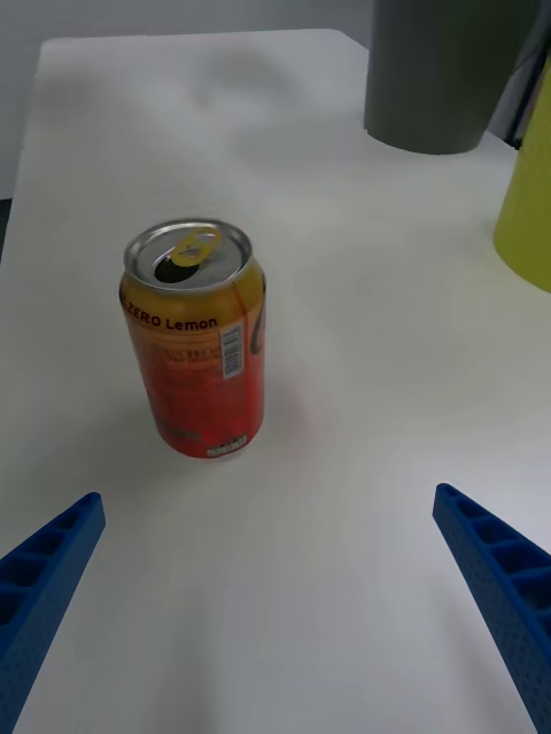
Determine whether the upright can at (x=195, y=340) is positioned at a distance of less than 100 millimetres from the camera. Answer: No
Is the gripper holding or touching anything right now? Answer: No, nothing
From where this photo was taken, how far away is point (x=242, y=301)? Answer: 188 millimetres
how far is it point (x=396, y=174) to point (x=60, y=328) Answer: 414 millimetres
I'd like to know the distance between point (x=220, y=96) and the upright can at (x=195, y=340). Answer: 649 millimetres
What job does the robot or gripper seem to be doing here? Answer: Probably reaching to pick up a can
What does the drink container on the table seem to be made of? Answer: It seems to be made of thin metal, probably aluminum.
